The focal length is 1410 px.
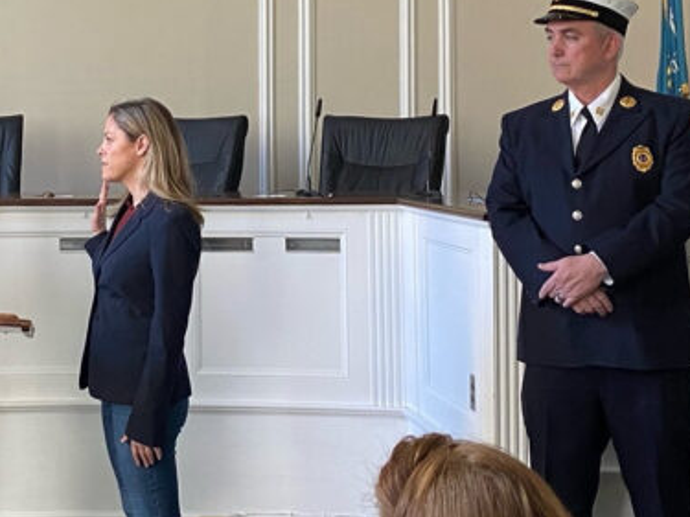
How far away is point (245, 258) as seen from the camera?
481 cm

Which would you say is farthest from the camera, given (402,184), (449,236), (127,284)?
(402,184)

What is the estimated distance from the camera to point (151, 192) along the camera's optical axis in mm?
3289

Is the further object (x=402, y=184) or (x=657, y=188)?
(x=402, y=184)

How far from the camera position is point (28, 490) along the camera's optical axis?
4.72 metres

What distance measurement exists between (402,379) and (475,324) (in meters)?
0.84

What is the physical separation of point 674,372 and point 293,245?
1.75m

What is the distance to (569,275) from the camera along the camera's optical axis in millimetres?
3291

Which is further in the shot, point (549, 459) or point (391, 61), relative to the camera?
point (391, 61)

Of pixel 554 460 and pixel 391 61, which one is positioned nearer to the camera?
pixel 554 460

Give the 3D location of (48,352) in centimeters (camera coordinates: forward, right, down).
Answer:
(472, -100, 32)

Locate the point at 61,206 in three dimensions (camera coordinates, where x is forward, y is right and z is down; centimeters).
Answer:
(470, -95, -17)

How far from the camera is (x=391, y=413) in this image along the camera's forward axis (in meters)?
4.80

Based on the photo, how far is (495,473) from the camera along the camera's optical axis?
4.03 feet

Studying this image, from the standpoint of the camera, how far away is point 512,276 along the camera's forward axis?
3.76 meters

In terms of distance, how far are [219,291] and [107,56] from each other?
8.69 ft

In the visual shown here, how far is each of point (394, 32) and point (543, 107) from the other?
3.86m

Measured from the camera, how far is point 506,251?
3504 mm

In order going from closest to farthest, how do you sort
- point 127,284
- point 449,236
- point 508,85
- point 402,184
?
point 127,284 → point 449,236 → point 402,184 → point 508,85

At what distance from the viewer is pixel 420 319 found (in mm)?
4638

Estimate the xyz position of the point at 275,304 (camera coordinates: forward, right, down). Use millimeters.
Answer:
(4844, -240, 157)

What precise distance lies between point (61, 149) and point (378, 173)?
5.66ft

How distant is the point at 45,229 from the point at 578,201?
6.55 feet
